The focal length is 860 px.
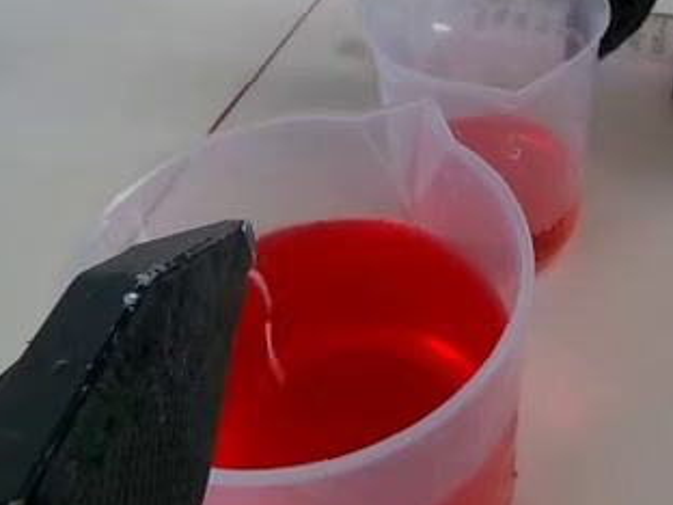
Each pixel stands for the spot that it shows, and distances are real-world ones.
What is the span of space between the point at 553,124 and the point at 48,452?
21.3 centimetres

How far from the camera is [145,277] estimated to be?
78 mm

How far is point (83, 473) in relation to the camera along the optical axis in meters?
0.07

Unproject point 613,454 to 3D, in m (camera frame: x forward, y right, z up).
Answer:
(0.242, 0.080, -0.059)

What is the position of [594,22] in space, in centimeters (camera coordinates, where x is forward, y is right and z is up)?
(24.8, 7.8, 7.0)

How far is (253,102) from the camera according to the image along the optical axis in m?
0.38

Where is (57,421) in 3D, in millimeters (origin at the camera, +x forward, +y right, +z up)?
(65, -20, -12)

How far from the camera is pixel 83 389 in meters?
0.07

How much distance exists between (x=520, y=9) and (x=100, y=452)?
0.776 ft

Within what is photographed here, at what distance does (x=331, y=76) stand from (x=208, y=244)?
0.992 ft

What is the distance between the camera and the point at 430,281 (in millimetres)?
215

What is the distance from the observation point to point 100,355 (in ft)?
0.23

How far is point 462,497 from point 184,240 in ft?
0.34

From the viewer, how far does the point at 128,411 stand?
7.3cm

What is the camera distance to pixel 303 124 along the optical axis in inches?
7.97

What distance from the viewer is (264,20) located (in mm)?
419
